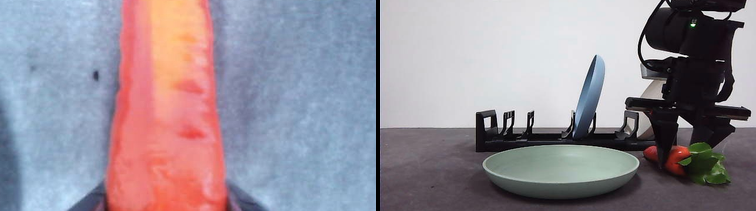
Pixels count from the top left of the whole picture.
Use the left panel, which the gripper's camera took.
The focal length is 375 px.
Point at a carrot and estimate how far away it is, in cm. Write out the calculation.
Pixel: (164, 138)
Edges: (113, 117), (218, 117)
Apparent span = 218 - 113 = 105 px
Physical span ≈ 3.2 cm
Distance = focal length × physical span / apparent span = 375 × 3.2 / 105 = 11.4 cm
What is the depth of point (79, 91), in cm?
14.2
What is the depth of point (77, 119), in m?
0.143
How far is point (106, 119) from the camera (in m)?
0.142
